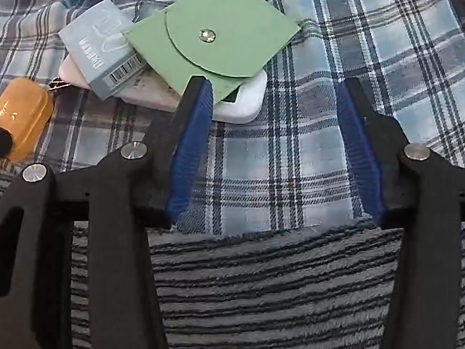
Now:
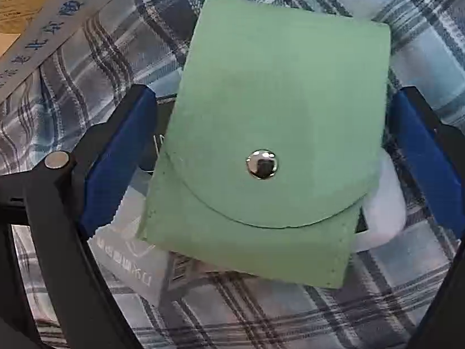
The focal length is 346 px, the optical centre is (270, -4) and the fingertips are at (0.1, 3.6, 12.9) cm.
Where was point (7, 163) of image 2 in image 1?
[15, 10]
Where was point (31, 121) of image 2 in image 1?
out of view
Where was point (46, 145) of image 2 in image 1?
[69, 7]
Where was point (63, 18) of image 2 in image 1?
out of view
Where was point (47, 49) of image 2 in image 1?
out of view
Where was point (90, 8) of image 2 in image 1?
out of view
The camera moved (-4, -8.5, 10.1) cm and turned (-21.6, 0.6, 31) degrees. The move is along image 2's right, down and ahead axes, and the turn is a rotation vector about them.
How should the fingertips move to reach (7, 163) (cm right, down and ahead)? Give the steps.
Match in image 1: (15, 10)
Lens distortion: too large to triangulate
Estimated depth ≈ 18.5 cm
Right of the camera ≈ -20.4 cm
Down from the camera ≈ 12.8 cm
From the fingertips = (right, down, depth) − fingertips = (-20.4, 12.8, 18.5) − (0.1, 3.6, 12.9) = (-20.5, 9.2, 5.6) cm
Between the fingers? no
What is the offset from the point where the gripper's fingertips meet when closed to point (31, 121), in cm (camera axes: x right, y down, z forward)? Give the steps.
Match in image 1: out of view, so can't triangulate
Estimated depth ≈ 17.3 cm
Right of the camera ≈ -15.4 cm
Down from the camera ≈ 8.0 cm
From the fingertips = (right, down, depth) − fingertips = (-15.4, 8.0, 17.3) − (0.1, 3.6, 12.9) = (-15.5, 4.4, 4.4) cm
Between the fingers? no
